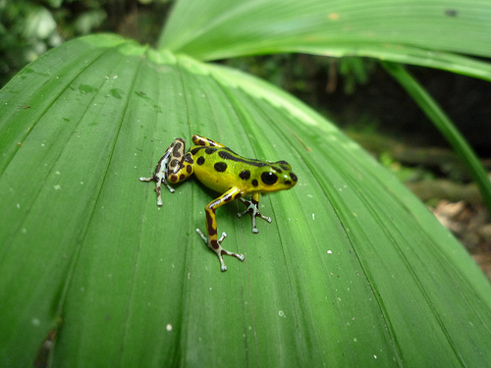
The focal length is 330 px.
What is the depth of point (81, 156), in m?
0.038
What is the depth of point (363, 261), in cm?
4.2
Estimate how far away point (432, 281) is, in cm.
4.5
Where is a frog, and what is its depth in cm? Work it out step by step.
Position in the image: (220, 182)
Edges: (157, 164), (291, 187)
Apparent size = √((291 - 157)² + (187 - 164)²) = 136 px
Physical size ≈ 1.9 cm
Depth = focal length × physical size / apparent size = 330 × 1.9 / 136 = 4.6 cm
